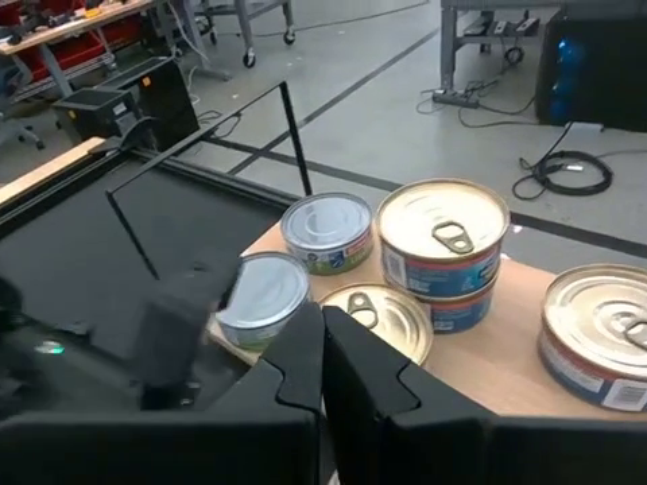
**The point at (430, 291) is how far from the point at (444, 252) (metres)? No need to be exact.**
~0.03 metres

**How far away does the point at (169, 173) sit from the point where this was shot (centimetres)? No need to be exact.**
~69 centimetres

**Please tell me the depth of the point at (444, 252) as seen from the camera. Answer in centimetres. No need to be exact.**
~28 centimetres

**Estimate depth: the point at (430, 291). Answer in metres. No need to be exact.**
~0.30 metres

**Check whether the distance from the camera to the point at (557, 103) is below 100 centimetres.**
no

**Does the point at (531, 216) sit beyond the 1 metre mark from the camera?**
yes

